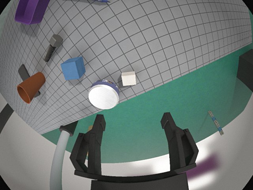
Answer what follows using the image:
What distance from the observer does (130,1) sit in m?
0.123

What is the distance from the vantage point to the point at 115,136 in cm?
193.4

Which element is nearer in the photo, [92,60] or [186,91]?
[92,60]

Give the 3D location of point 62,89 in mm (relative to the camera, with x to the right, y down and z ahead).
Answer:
(-212, -19, 258)

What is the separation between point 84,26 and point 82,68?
10.3cm

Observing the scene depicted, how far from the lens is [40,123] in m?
0.423

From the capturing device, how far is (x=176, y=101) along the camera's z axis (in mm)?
1280

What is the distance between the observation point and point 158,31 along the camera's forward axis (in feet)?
0.537

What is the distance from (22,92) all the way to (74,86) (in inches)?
7.73

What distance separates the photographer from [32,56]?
6.79 inches

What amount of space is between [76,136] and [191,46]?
2703 mm

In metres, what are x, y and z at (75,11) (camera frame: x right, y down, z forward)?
(-0.114, -0.187, 0.126)

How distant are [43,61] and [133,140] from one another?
2.259m

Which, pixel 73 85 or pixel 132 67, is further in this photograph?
pixel 73 85

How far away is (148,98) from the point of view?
1.244m

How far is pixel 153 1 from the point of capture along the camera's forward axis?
0.119 meters

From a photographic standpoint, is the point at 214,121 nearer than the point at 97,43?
No
